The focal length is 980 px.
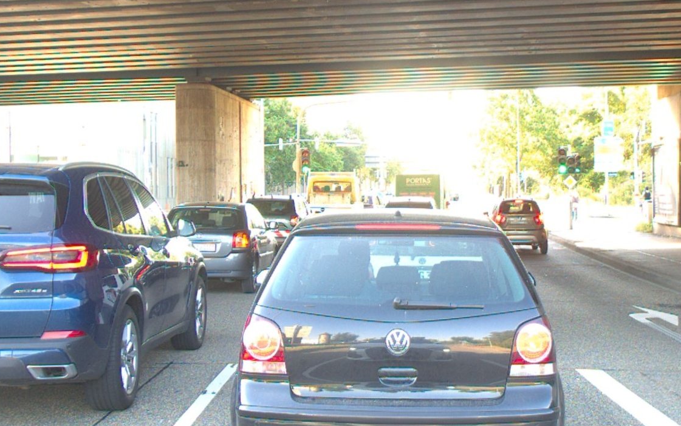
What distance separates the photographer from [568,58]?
2826 cm

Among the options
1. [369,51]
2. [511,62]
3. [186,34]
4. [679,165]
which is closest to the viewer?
[186,34]

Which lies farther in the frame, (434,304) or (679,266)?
(679,266)

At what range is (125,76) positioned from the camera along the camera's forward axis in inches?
1247

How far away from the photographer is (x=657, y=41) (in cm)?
2416

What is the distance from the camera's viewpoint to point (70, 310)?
6.45 metres

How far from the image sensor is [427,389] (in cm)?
438

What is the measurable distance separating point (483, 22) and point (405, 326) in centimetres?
1745

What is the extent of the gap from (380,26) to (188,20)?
4171mm

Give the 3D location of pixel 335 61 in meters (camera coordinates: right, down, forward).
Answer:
(-0.14, -4.01, 27.18)

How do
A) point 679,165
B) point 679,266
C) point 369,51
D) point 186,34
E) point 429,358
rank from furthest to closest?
point 679,165 > point 369,51 > point 186,34 > point 679,266 > point 429,358

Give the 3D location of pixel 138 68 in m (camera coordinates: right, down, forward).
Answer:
(-5.85, -3.97, 28.63)

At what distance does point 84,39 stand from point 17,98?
50.4 feet

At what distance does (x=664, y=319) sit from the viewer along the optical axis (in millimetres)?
12840

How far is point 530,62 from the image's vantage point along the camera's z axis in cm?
2851

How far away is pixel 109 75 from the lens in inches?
1255

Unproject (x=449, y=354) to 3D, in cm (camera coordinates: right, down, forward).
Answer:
(49, 60, 435)

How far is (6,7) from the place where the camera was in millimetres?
19071

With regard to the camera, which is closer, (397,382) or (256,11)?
(397,382)

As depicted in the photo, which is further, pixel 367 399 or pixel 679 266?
pixel 679 266

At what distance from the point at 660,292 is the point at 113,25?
486 inches

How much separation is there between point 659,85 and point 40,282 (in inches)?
1270

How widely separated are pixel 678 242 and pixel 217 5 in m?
16.4
